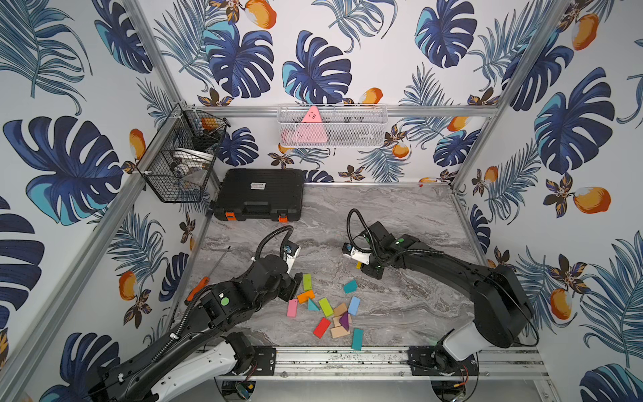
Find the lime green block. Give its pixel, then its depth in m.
(324, 303), 0.871 m
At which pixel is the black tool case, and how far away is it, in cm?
(276, 195), 115.3 cm
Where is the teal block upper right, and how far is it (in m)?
(351, 286), 0.919 m
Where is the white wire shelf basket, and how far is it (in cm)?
(301, 125), 93.3 cm
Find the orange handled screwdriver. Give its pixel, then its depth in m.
(202, 284), 0.908 m
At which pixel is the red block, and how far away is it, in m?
(319, 330), 0.825 m
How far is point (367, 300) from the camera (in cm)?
88.5
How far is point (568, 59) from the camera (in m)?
0.692
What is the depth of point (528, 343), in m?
0.825
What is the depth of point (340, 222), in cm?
110.0
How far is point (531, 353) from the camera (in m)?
0.785
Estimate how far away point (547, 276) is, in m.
0.743
